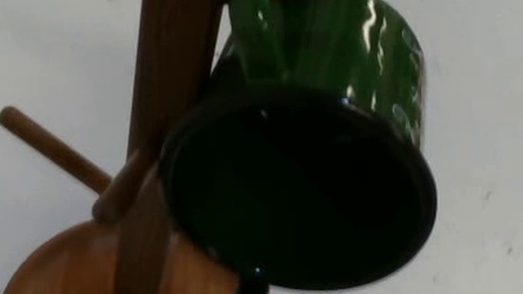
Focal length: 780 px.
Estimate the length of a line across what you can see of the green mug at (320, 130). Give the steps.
True span ~ 7.6 cm
Edges: (208, 87), (430, 172)
Span in pixels = sqrt((430 - 208)**2 + (172 - 87)**2) = 238 px
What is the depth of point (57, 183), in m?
0.51
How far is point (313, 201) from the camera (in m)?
0.29
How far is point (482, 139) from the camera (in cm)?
61.8
